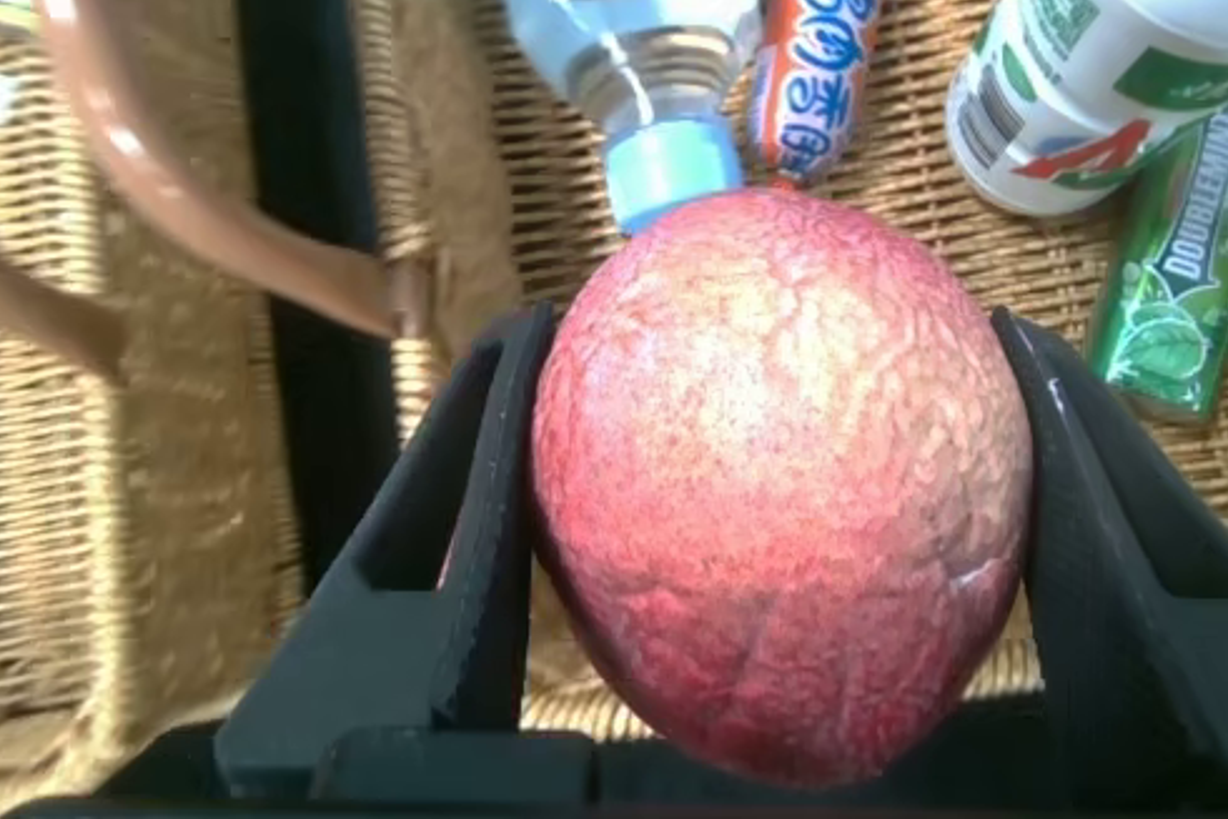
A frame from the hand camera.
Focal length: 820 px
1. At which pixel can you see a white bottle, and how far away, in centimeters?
column 1113, row 43, 13 centimetres
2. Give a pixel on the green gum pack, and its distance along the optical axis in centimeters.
column 1189, row 256, 19 centimetres
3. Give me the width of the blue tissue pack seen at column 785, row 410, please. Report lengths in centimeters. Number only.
Can't see any blue tissue pack.
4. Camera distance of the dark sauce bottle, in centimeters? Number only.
Dark sauce bottle not found.
